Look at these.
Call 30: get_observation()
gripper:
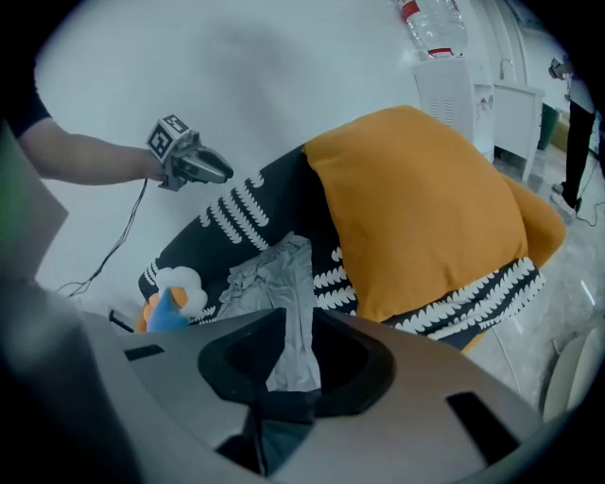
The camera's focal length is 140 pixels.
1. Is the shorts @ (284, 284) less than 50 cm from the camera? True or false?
true
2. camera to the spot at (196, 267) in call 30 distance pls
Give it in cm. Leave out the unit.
55.6
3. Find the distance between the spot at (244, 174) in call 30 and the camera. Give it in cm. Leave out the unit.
48.3
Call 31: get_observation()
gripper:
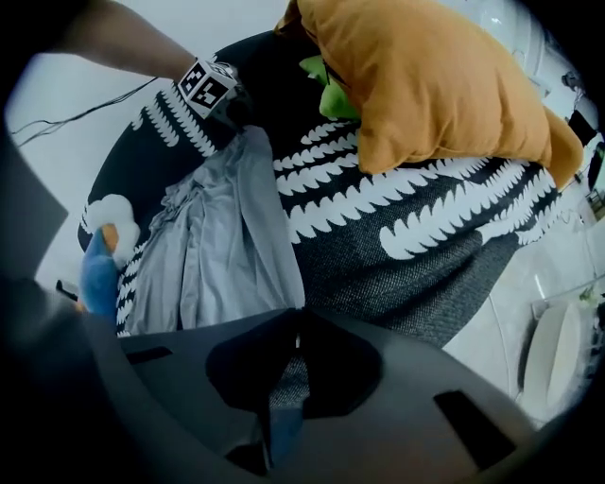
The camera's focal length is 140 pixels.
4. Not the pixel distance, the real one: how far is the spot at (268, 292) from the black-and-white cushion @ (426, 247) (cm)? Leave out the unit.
16.6
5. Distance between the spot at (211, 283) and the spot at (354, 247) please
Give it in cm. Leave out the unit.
16.5
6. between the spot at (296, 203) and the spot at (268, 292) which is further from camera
spot at (296, 203)
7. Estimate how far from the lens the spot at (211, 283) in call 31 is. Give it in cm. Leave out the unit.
14.9
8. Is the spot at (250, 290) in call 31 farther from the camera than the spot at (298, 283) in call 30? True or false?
false
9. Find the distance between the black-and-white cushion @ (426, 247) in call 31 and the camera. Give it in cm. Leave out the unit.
11.3
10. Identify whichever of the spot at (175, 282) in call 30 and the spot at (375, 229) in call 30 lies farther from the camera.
spot at (175, 282) in call 30
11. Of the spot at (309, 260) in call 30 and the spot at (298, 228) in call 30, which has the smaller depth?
spot at (309, 260) in call 30
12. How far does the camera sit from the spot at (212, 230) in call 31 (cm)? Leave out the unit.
18.2
